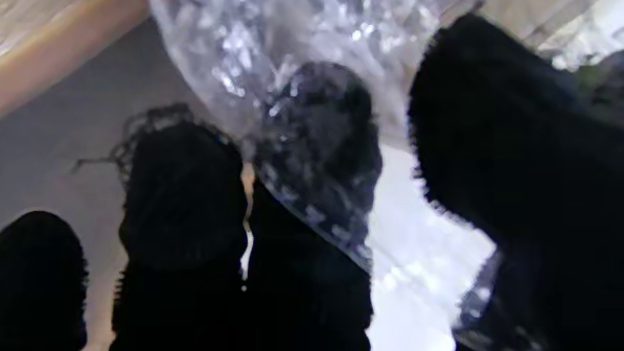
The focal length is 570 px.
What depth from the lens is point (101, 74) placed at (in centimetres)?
45.0

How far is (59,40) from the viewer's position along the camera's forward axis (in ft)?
1.423

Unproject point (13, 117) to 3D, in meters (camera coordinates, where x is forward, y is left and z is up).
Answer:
(0.416, 0.227, 0.044)

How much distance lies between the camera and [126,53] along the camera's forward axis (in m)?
0.463

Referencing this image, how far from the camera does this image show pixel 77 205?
0.418m

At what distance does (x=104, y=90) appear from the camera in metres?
0.448

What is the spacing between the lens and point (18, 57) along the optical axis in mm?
417

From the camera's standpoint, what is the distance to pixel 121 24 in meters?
0.463

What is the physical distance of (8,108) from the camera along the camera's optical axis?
0.415 metres

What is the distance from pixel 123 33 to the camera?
18.29 inches
